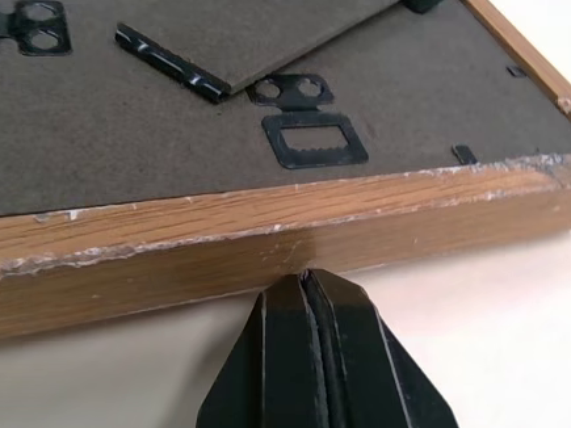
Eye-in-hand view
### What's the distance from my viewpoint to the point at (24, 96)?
0.099 metres

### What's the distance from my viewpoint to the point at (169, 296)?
0.090 metres

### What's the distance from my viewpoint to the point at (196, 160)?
0.102 metres

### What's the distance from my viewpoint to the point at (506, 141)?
0.132 metres

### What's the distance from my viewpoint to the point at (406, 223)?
0.106 metres

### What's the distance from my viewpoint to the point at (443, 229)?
0.112 metres

